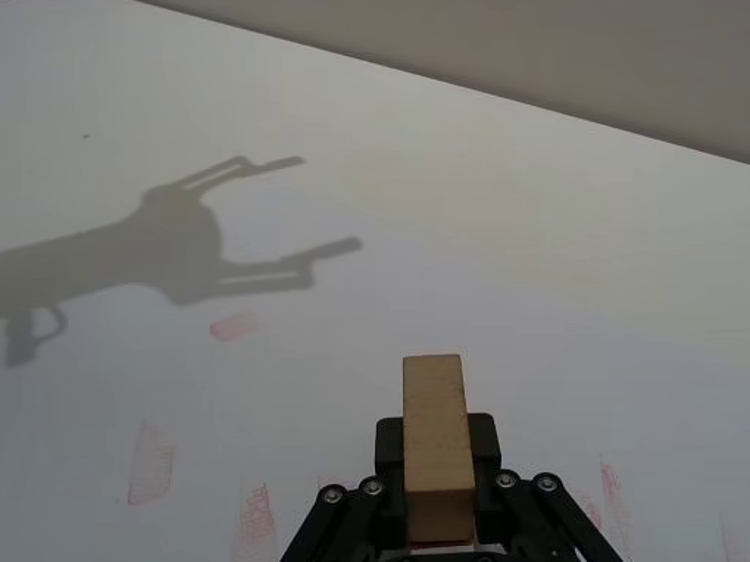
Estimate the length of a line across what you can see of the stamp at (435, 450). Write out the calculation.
Real size: about 1.8 cm
Edge pixels: (404, 452), (473, 449)
Apparent size = sqrt((473 - 404)^2 + (452 - 449)^2) = 69 px
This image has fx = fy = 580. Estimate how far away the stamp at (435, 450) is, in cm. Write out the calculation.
Distance from the camera = focal length * real size / apparent size = 580 * 1.8 / 69 = 15.1 cm
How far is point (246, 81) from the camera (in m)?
0.407
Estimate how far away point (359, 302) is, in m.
0.247
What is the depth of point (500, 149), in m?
0.335
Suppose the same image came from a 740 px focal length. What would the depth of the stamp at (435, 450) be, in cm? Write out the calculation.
Distance from the camera = focal length * real size / apparent size = 740 * 1.8 / 69 = 19.3 cm
